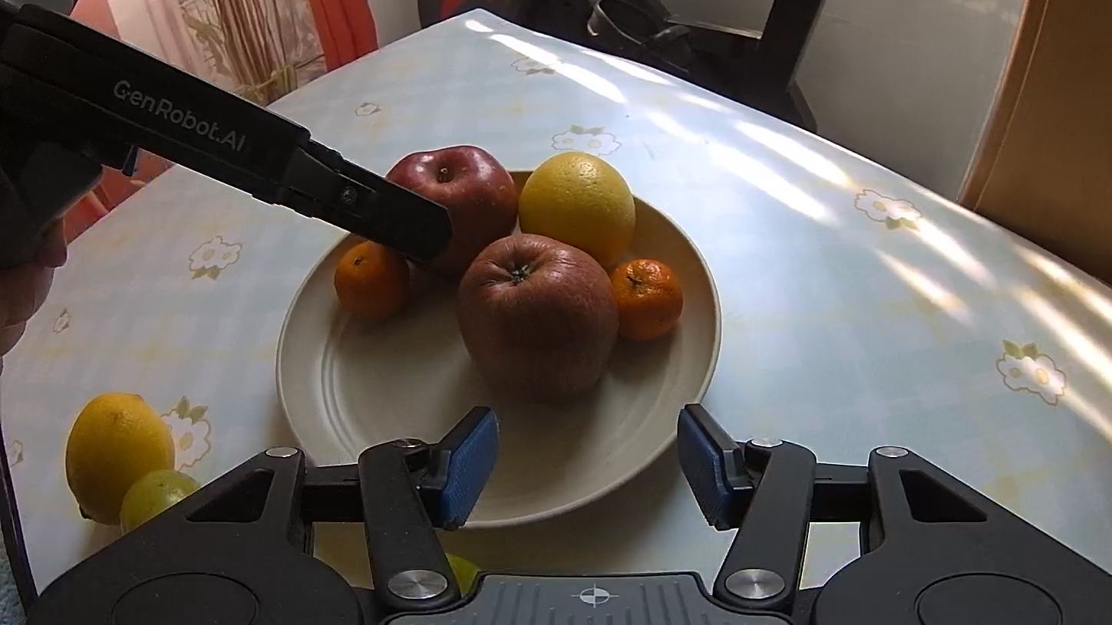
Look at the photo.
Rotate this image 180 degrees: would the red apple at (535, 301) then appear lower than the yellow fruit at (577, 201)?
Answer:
no
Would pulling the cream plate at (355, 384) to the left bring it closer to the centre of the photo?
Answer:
no
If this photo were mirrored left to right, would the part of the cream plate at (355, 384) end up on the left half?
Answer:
no
